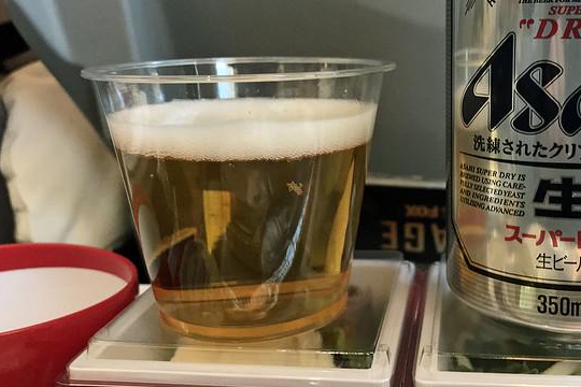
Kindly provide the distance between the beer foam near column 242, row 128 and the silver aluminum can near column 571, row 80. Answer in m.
About 0.080 meters.
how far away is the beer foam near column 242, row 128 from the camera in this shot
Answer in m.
About 0.253 meters.
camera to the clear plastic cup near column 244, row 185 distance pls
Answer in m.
About 0.256 meters.
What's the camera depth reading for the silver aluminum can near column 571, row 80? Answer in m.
About 0.243 meters.
